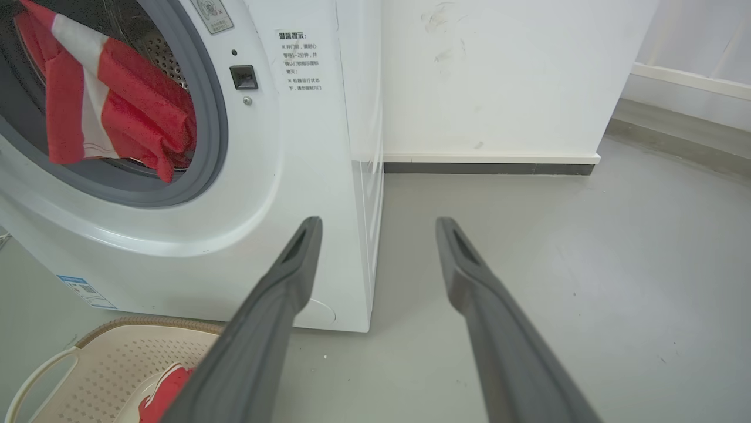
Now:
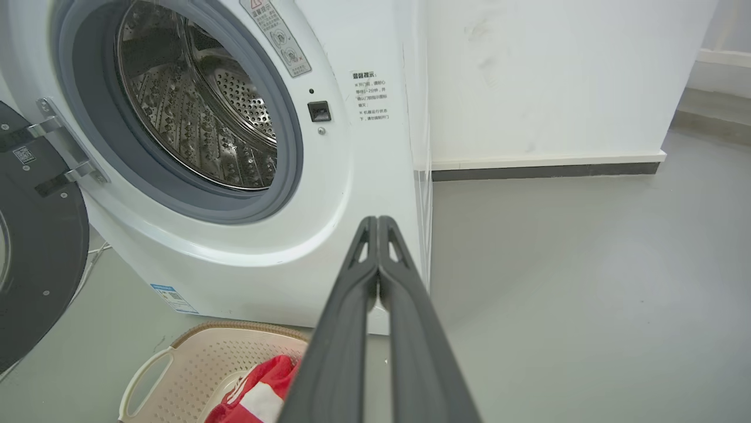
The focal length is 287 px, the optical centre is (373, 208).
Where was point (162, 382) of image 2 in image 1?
[64, 387]
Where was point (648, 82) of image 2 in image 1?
[588, 88]
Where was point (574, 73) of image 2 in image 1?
[522, 73]
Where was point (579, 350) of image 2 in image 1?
hidden
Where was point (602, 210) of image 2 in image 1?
[541, 207]
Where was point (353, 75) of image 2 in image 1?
[279, 35]
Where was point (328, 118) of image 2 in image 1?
[255, 87]
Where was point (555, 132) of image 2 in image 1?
[502, 130]
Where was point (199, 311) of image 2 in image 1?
[117, 306]
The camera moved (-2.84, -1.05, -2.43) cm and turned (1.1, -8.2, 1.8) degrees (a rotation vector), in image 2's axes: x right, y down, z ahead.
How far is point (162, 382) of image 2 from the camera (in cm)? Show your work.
Same point in image 1: (64, 387)
Lens distortion: too large to triangulate
Depth by eye ≈ 46.5 cm
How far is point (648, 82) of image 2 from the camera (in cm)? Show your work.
Same point in image 1: (588, 88)
Lens distortion: too large to triangulate
Depth by eye ≈ 69.9 cm
